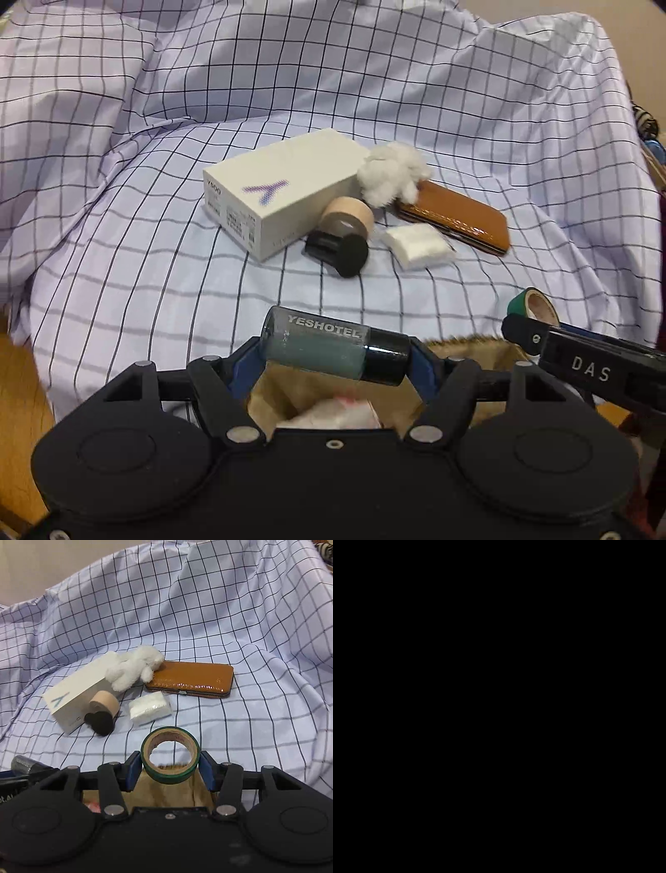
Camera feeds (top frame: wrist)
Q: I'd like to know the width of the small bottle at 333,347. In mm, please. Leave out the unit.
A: 25
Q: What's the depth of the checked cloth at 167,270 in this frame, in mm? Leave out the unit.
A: 248
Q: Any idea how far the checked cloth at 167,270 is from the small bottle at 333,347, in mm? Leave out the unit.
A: 196
